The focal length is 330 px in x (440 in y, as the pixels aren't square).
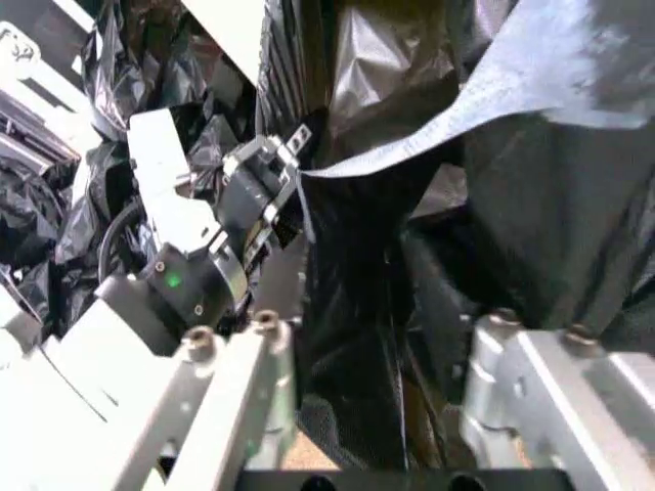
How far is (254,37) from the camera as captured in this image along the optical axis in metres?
0.613

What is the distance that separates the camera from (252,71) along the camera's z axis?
684 mm
